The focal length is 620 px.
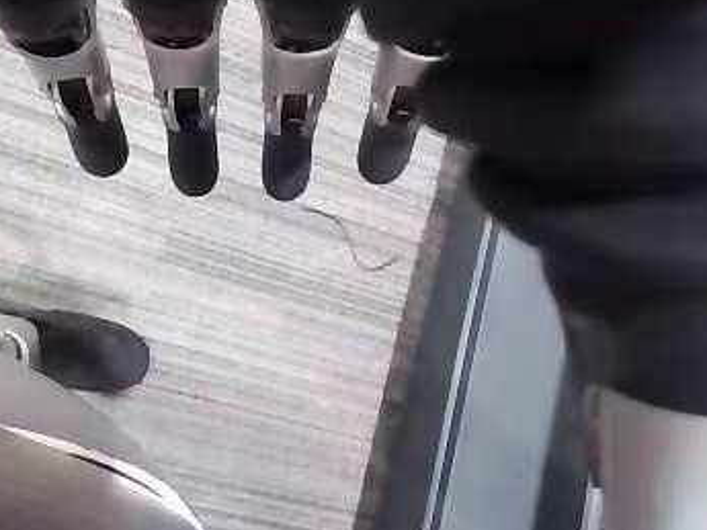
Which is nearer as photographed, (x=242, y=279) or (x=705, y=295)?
(x=705, y=295)

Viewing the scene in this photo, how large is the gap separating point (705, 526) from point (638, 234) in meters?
0.044

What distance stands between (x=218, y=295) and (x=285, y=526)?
23.5cm

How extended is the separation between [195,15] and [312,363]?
1.730 feet

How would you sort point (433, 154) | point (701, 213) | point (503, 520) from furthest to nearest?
point (433, 154)
point (503, 520)
point (701, 213)

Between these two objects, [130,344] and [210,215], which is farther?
[210,215]

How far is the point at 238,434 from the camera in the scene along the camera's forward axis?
0.577 meters

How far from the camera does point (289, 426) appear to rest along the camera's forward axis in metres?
0.600

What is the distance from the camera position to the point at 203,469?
21.99 inches

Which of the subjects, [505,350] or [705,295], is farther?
[505,350]

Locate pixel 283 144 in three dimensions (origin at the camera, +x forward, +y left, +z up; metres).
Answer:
(0.177, 0.020, 0.033)

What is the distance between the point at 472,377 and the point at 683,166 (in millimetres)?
475

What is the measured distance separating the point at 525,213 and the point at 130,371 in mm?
528

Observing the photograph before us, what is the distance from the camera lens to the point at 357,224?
664 mm

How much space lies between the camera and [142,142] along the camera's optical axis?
580 mm

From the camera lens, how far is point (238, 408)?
1.907 ft

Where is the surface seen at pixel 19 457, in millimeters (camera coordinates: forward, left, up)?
(111, 65, -37)

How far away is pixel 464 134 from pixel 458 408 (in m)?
0.463

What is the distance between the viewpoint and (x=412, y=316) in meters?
0.674

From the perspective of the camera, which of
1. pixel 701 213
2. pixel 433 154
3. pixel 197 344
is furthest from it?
pixel 433 154

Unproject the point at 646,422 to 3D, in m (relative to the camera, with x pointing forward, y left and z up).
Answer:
(0.080, -0.035, -0.019)

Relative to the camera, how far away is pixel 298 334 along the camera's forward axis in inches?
24.35

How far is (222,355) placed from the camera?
1.913 feet
